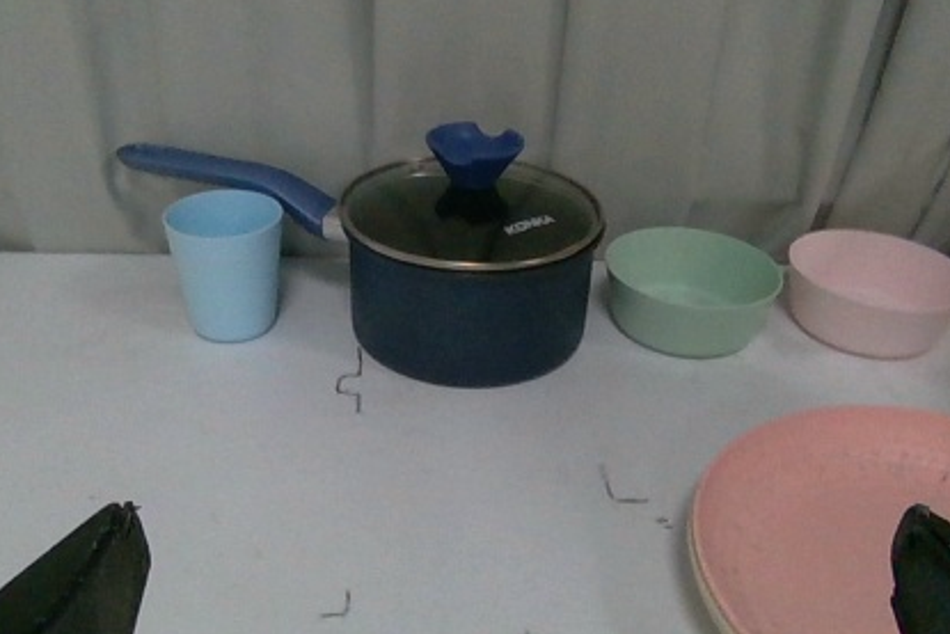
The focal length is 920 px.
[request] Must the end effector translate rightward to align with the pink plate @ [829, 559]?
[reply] Yes.
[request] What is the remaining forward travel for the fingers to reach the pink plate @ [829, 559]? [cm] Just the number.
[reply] 24.2
